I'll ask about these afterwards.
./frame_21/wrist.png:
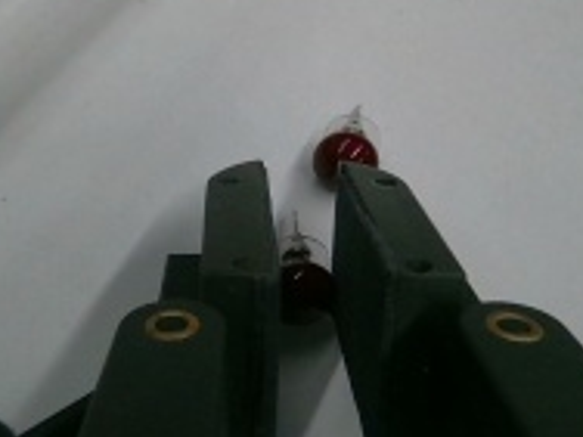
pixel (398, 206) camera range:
87mm
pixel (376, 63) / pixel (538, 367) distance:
87mm
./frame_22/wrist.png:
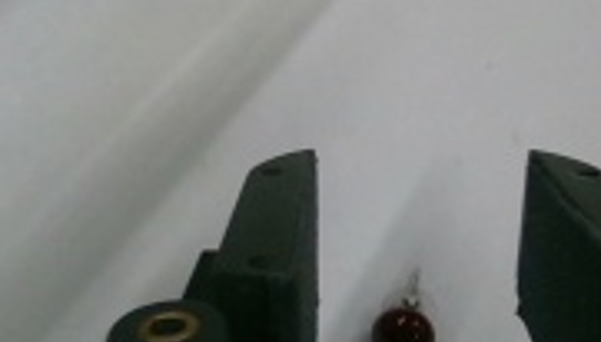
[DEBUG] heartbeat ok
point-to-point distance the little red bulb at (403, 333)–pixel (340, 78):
67mm
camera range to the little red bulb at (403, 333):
129mm
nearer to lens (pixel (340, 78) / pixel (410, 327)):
Pixel (410, 327)
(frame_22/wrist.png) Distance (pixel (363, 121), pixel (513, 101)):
37mm
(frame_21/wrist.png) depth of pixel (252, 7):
141mm
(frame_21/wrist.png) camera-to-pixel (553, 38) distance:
152mm
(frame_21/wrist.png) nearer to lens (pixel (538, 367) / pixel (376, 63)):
Pixel (538, 367)
